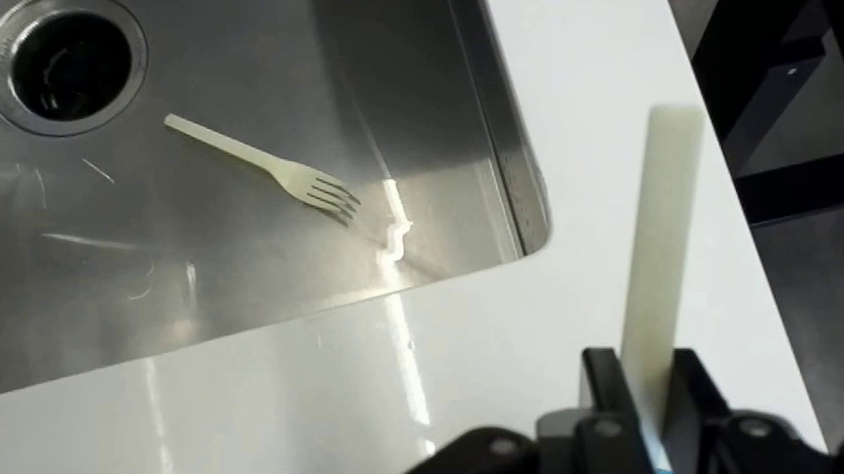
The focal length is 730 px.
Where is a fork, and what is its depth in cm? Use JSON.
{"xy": [313, 188], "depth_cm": 50.9}
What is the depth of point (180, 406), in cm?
31.5
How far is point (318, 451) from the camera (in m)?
0.312
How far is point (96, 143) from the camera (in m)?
0.523
